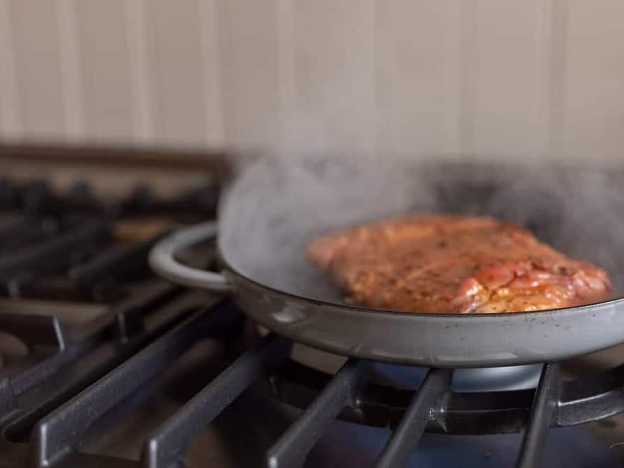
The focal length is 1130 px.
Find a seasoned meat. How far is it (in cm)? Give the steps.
Pixel: (456, 267)
Edge pixels: (310, 255), (608, 280)
Apparent size = √((608 − 310)² + (280 − 255)²) = 299 px
Actual size ≈ 18.6 cm
Distance = focal length × actual size ÷ apparent size = 1130 × 18.6 ÷ 299 = 70.3 cm
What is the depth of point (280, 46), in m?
1.040
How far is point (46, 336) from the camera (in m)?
0.694
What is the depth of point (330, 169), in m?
0.967
